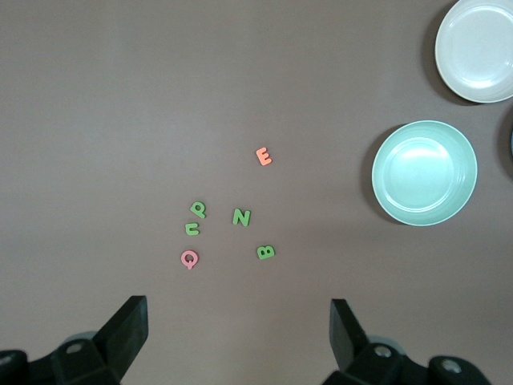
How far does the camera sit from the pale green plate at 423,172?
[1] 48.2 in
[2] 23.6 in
2
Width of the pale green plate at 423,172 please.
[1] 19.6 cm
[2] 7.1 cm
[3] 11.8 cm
1
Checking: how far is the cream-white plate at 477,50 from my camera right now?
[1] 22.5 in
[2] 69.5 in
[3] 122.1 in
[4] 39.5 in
1
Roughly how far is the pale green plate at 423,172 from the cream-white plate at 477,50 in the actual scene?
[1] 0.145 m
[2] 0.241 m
2
